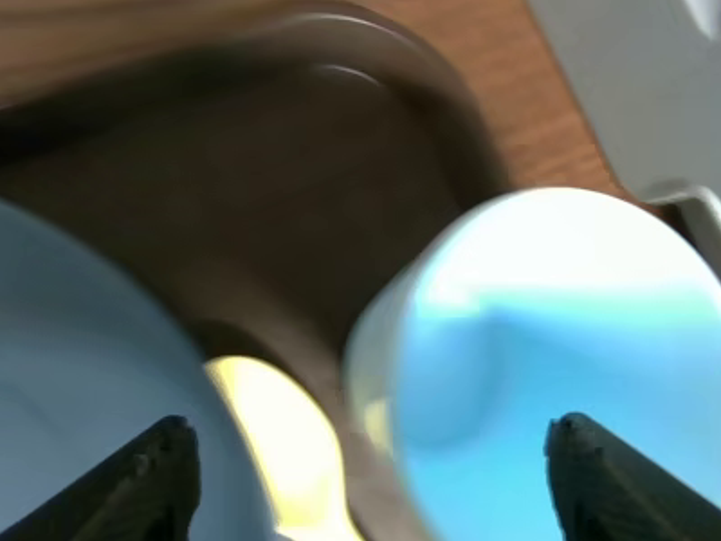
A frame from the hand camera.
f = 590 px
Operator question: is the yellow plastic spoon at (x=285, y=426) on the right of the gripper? no
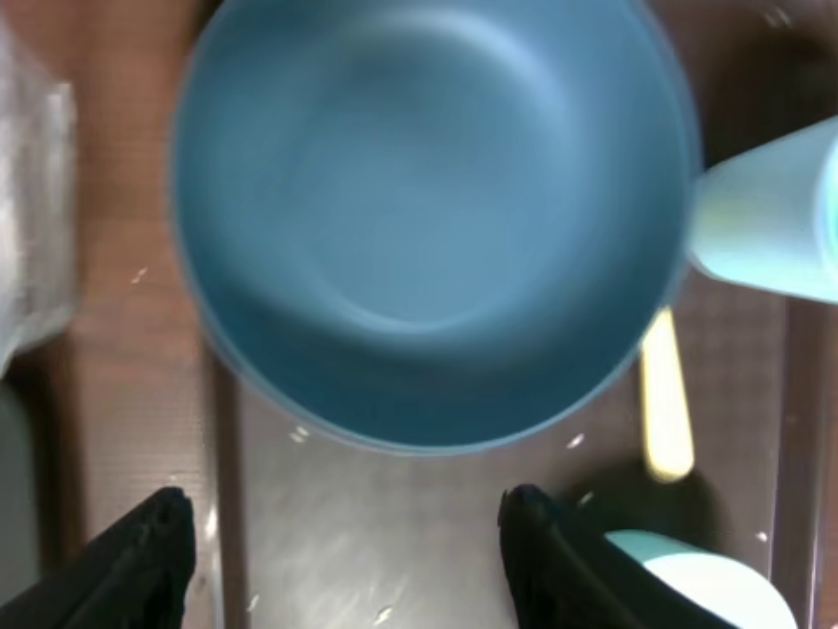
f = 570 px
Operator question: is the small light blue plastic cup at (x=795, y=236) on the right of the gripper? yes
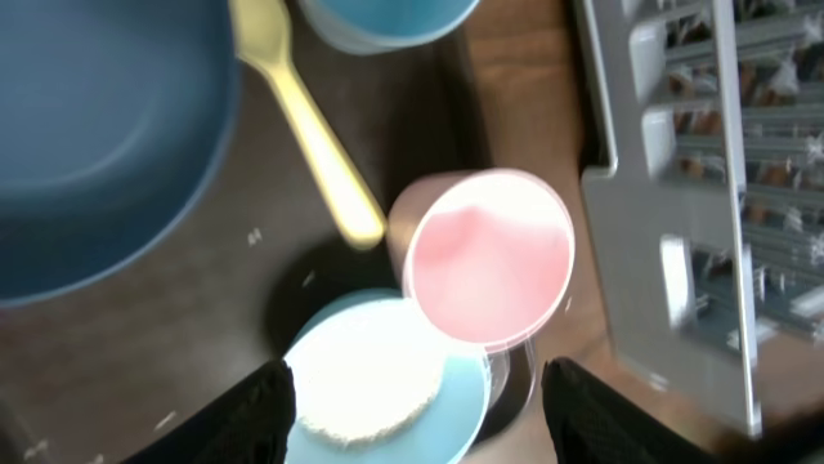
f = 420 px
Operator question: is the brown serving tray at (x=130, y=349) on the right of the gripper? no
